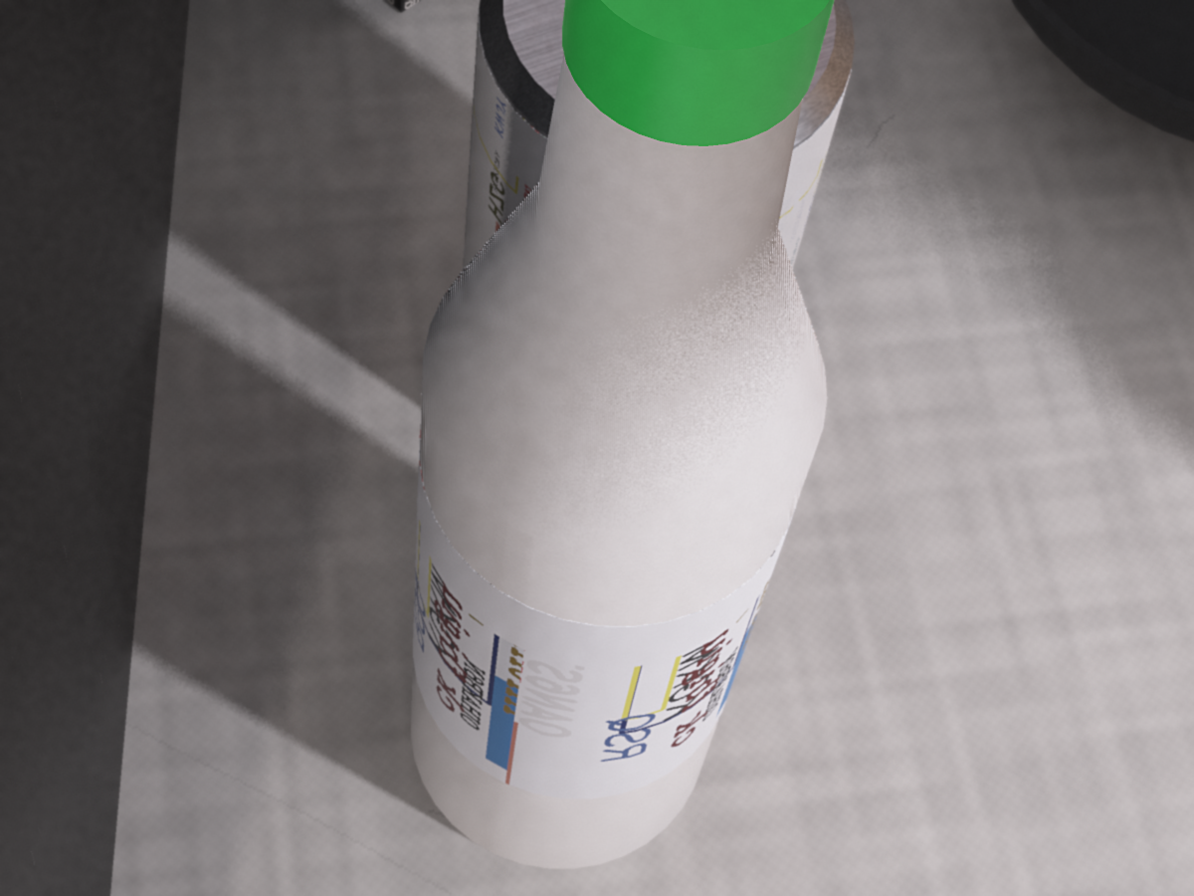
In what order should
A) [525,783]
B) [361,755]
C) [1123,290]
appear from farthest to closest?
[1123,290]
[361,755]
[525,783]

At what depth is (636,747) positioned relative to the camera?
373 mm

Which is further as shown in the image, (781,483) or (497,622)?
(497,622)

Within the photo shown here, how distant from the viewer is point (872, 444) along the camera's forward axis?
0.479 meters

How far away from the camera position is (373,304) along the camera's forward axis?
0.486 metres

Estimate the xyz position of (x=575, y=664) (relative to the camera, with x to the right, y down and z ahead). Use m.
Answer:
(-0.003, 0.034, 0.339)

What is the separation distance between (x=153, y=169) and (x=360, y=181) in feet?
0.194

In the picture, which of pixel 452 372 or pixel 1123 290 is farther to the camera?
pixel 1123 290

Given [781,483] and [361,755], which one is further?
[361,755]

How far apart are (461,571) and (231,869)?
0.387 feet

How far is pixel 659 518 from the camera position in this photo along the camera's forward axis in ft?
0.989

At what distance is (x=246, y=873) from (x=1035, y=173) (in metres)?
0.248

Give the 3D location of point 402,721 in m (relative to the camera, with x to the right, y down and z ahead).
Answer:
(-0.039, 0.055, 0.438)

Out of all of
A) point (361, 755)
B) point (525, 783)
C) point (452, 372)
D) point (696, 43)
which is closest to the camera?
point (696, 43)

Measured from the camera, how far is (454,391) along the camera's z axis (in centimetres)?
30.7

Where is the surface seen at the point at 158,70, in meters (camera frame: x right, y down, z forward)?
(-0.093, -0.080, 0.462)

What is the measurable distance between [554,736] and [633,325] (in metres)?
0.109

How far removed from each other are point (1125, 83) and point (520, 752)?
21.2 centimetres

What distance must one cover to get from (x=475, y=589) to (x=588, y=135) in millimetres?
99

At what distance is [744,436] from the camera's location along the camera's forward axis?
0.298m

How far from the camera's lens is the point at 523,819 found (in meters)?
0.405

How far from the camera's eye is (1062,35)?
483 mm

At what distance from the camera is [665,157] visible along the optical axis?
251mm
